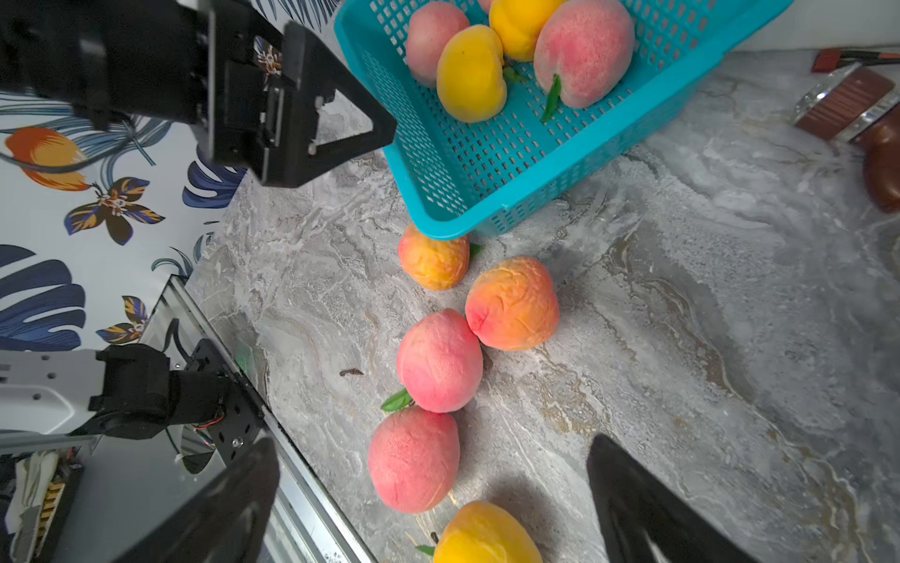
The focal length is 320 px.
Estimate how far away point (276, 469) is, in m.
0.096
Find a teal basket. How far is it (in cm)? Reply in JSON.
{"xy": [476, 174], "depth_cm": 35.2}
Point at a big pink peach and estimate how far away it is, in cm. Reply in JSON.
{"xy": [438, 356], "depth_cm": 23.8}
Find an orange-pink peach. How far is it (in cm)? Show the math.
Position in the image: (586, 40)
Edge pixels: (547, 22), (624, 74)
Size in the image = √((624 − 547)² + (74 − 22)²) = 93 px
Real size ≈ 7.6 cm
Distance from the camera = focal length × real size ÷ size in the image = 320 × 7.6 ÷ 93 = 26.2 cm
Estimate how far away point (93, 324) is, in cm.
55.5
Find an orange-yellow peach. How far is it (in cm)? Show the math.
Position in the image: (511, 301)
Edge pixels: (467, 321), (554, 292)
Size in the image = √((554 − 467)² + (321 − 292)²) = 92 px
Real size ≈ 6.8 cm
Distance from the camera = focal length × real size ÷ size in the image = 320 × 6.8 ÷ 92 = 23.7 cm
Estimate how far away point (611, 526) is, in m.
0.085
